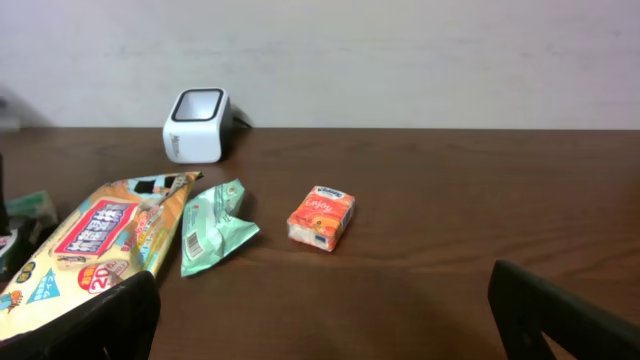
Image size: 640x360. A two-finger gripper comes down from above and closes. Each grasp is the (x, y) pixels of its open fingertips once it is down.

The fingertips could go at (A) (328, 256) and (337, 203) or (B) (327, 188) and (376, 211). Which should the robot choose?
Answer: A

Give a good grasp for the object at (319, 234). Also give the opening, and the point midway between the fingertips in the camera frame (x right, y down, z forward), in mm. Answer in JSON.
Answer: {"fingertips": [[282, 233], [357, 212]], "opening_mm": 90, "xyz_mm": [5, 50, 363]}

